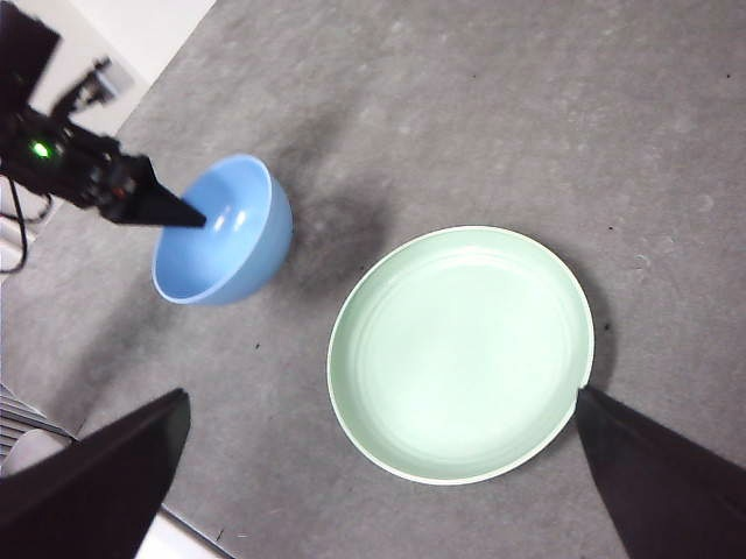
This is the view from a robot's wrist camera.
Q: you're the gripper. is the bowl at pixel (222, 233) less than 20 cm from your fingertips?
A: No
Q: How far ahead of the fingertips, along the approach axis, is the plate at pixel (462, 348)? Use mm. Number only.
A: 246
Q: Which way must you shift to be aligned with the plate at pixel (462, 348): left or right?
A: right
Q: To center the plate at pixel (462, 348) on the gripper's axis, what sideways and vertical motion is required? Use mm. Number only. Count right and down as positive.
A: 60, 122
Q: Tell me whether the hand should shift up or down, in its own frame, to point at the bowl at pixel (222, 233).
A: down
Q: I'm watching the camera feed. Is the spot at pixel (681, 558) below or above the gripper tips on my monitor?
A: Below
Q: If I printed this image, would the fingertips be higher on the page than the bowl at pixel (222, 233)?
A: No
